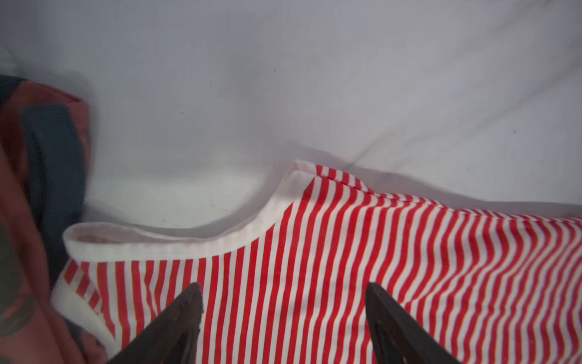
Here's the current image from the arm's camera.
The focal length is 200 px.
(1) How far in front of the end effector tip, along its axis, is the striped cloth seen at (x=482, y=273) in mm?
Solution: 48
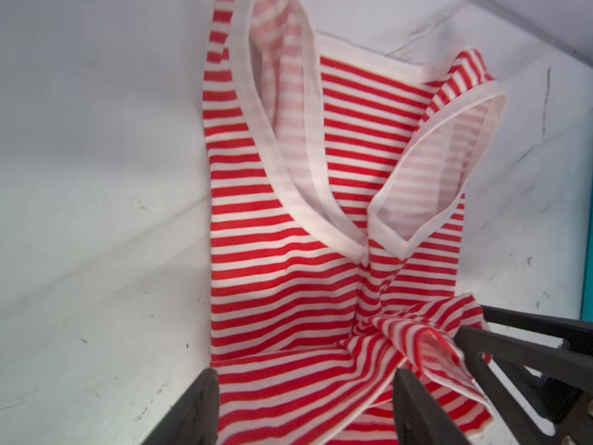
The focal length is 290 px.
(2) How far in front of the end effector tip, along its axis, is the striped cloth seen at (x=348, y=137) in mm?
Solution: 152
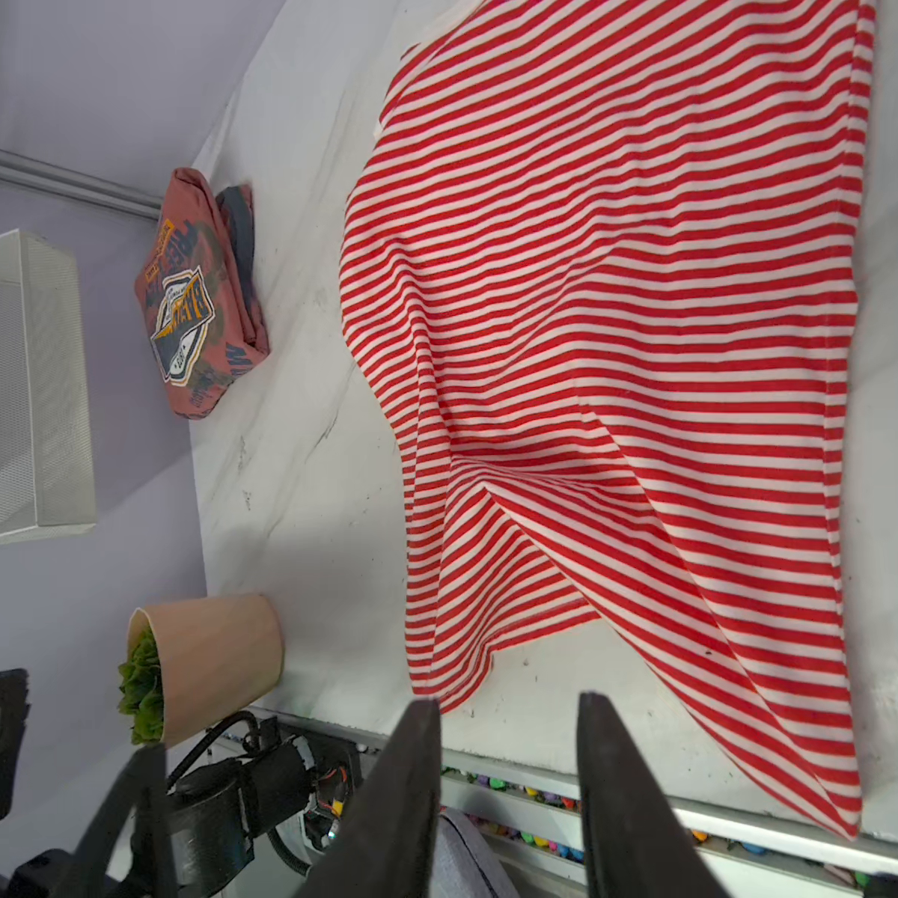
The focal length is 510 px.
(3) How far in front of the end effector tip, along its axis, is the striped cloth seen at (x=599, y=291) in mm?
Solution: 224
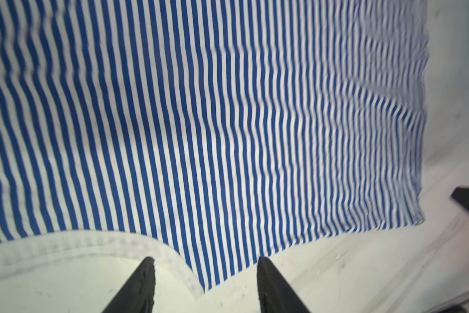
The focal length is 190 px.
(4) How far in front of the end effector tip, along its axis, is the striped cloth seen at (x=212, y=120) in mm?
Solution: 134
